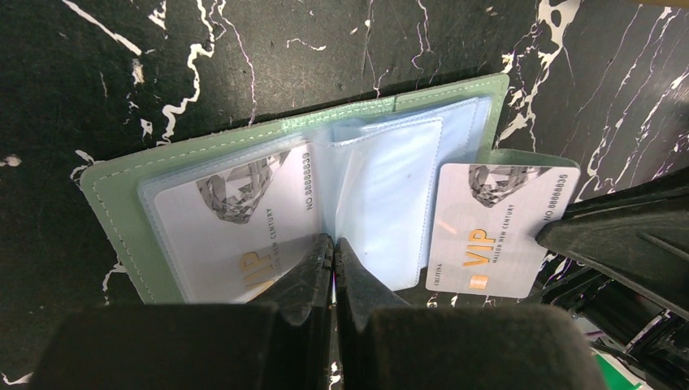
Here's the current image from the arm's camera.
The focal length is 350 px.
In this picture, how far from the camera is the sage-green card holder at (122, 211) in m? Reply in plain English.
The sage-green card holder at (122, 211) sits about 0.101 meters away.
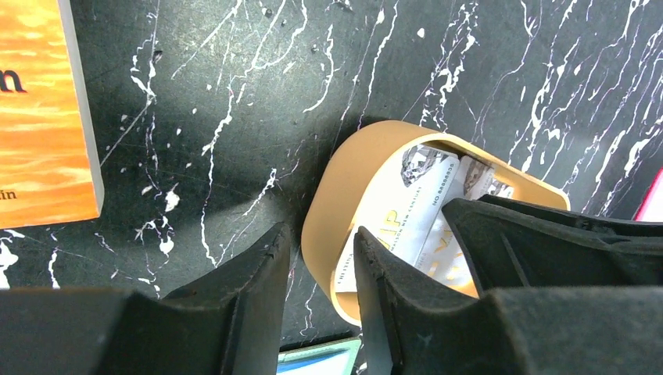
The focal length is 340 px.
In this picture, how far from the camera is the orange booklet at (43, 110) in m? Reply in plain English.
The orange booklet at (43, 110) sits about 0.097 meters away.
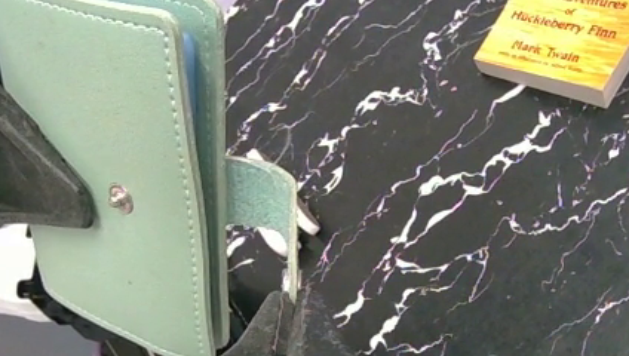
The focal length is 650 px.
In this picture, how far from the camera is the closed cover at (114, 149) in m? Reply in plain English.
The closed cover at (114, 149) sits about 0.166 meters away.
